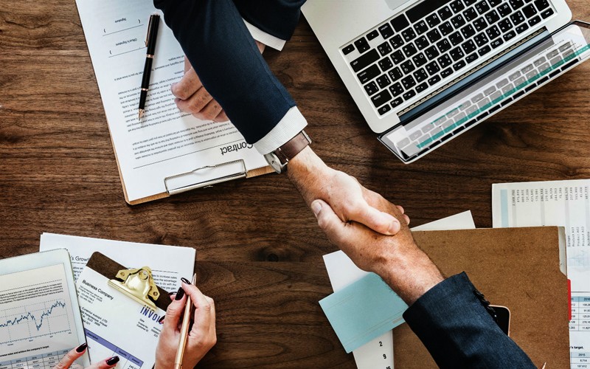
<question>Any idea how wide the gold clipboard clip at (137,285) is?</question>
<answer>Edge to edge, the gold clipboard clip at (137,285) spans 6.3 cm.</answer>
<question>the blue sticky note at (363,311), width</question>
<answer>Width-wise, the blue sticky note at (363,311) comes in at 7.8 cm.</answer>
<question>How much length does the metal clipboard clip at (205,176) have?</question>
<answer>The overall length of the metal clipboard clip at (205,176) works out to 11.0 cm.</answer>
